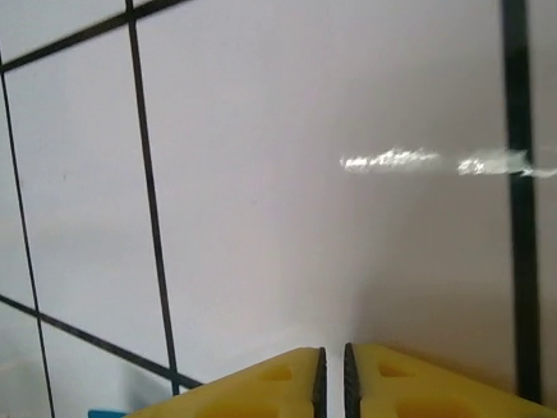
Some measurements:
Between point (197, 8) and point (12, 63), the one lying at greater depth is point (12, 63).
The depth gap between point (334, 115) and the farther point (217, 175) is 3 centimeters.
The distance between the camera and point (73, 275) comes out to 19 centimeters.
For point (463, 132) versus point (99, 274), closer to the camera is point (463, 132).
Between point (99, 274) and point (197, 8), the distance is 10 centimeters.
Going straight from point (12, 63) to point (334, 115) covers 16 centimeters.
